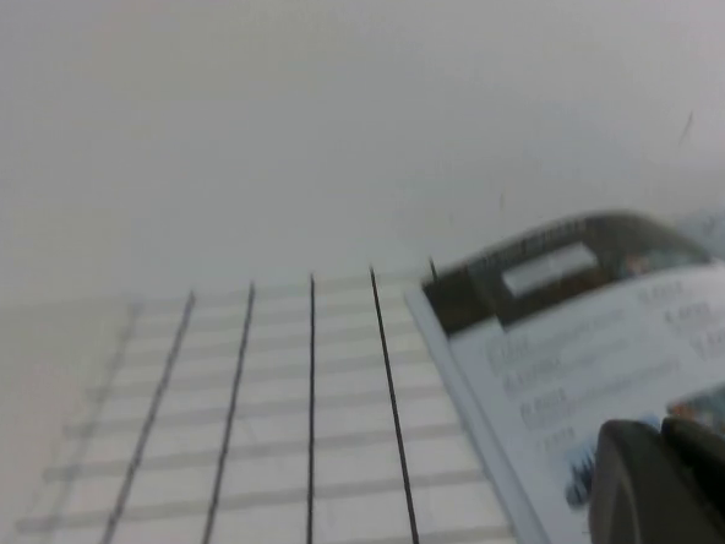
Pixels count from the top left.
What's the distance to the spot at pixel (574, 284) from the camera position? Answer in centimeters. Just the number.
50.6
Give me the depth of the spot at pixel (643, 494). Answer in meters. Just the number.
0.087
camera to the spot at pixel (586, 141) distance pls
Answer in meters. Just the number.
0.593
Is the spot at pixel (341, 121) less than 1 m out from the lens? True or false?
true
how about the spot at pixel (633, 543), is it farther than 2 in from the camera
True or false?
true
